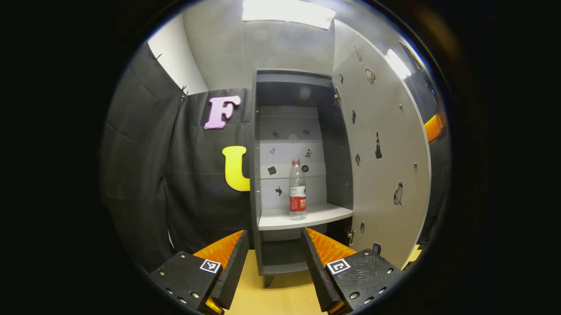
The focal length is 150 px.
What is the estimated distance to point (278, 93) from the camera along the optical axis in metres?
0.632

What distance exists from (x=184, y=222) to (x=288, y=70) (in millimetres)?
1182

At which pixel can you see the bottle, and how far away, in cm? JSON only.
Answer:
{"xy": [297, 190], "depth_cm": 46.9}

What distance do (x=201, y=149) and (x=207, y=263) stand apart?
959 mm

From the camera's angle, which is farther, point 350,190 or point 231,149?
point 231,149

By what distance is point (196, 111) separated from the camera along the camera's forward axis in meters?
0.952

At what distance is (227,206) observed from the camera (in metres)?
0.815

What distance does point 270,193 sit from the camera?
71.8 centimetres

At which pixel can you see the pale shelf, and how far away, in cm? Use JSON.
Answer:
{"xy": [303, 218], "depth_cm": 46.1}

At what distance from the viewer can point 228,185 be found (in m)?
0.845

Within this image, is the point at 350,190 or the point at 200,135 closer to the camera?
the point at 350,190

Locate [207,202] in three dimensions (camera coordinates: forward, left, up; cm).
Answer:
(80.5, 45.9, -32.8)

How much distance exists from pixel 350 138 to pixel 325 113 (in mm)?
274

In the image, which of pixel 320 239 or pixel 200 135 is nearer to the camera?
pixel 320 239

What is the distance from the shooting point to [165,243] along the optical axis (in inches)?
24.73

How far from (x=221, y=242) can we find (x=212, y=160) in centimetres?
85.3

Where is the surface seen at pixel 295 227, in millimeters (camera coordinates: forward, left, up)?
(420, -52, -256)

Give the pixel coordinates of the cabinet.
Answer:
[257,176]

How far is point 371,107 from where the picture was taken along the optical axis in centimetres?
35.0

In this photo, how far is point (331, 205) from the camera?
617 millimetres
